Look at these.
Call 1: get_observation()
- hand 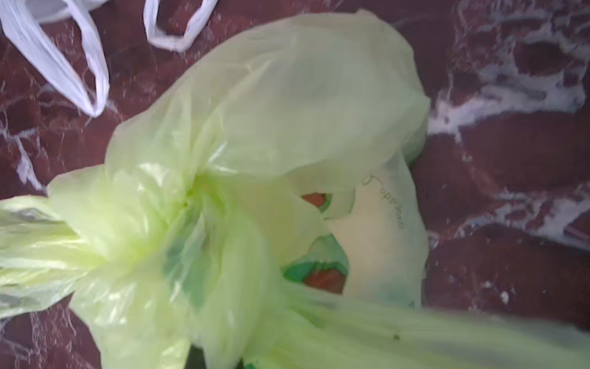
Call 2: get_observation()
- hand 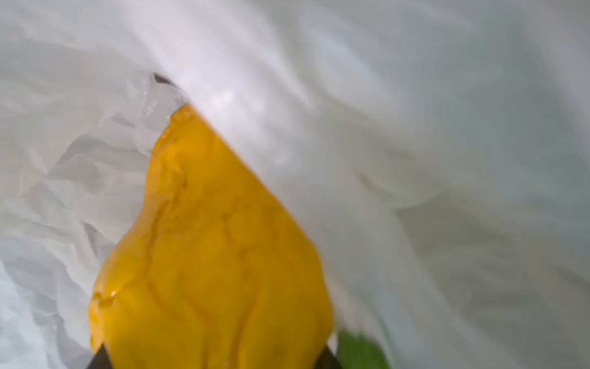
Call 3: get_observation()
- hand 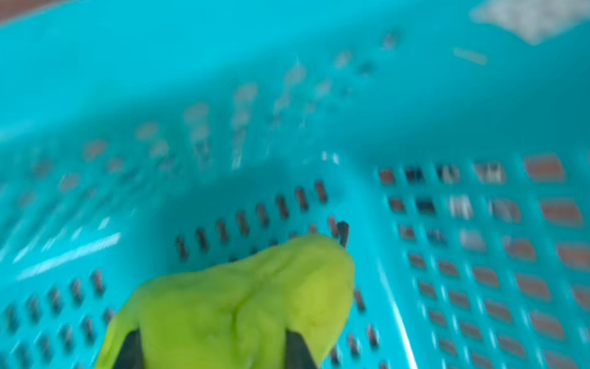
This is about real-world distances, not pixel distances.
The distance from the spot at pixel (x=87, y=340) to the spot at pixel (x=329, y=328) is 3.9 in.
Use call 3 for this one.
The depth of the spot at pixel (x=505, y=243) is 5.3 in.
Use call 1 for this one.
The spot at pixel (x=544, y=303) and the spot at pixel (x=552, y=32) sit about 5.7 in from each other.
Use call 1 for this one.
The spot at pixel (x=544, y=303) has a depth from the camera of 10.0 in.
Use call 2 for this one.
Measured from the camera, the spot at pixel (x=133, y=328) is 2.7 in away.
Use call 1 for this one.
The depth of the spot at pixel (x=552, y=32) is 9.8 in.
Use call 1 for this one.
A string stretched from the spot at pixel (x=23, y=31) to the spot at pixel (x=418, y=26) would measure 12.1 in.
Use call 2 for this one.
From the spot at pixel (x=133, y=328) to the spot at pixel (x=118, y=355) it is 0.2 in.
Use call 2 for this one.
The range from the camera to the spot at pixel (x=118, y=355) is 2.7 in.
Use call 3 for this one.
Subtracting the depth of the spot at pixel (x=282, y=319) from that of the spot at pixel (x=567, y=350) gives 1.5 in.
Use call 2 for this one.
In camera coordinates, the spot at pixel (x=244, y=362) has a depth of 2.9 in.
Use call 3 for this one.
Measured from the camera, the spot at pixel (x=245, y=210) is 6.3 in away.
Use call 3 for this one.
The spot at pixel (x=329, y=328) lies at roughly 4.5 in from the camera.
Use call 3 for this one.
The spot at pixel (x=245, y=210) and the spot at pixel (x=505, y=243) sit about 3.4 in from each other.
